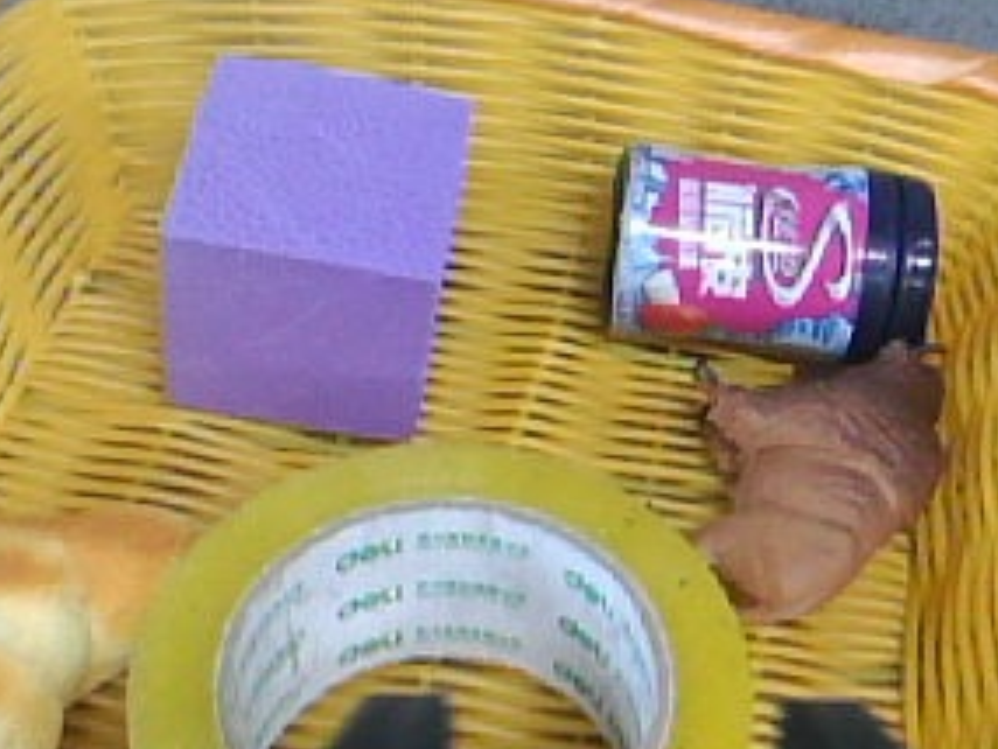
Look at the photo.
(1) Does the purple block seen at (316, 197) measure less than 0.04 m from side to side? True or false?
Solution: False.
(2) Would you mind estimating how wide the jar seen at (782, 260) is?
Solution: roughly 0.046 m
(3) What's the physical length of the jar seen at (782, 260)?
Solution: I'd say 0.079 m.
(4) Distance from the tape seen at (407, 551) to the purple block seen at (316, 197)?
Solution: It's about 0.085 m.
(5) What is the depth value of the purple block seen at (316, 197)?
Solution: I'd estimate 0.377 m.
